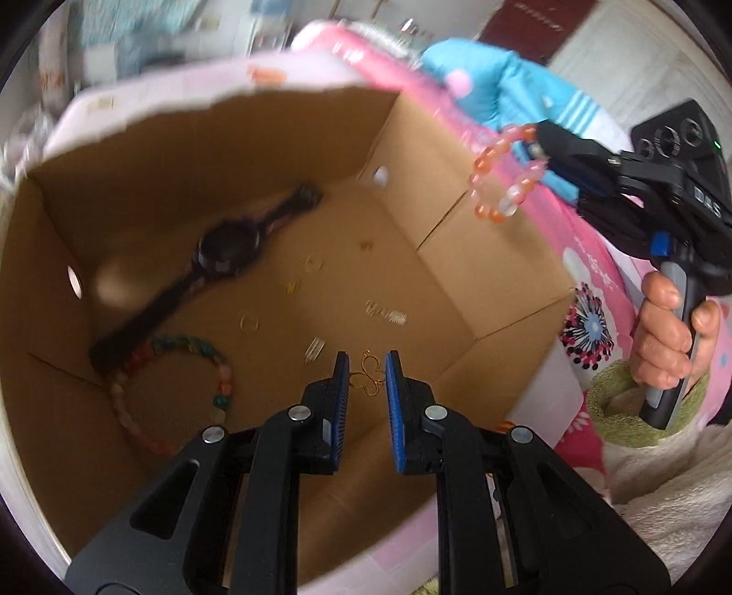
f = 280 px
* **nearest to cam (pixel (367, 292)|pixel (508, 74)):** Pixel (367, 292).
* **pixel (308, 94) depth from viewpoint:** 15.2 cm.
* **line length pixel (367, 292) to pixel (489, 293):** 9.5 cm.
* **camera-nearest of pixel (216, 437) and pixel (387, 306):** Pixel (216, 437).
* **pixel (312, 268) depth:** 20.7 cm.
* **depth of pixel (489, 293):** 20.3 cm.
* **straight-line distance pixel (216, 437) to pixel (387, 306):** 16.6 cm.
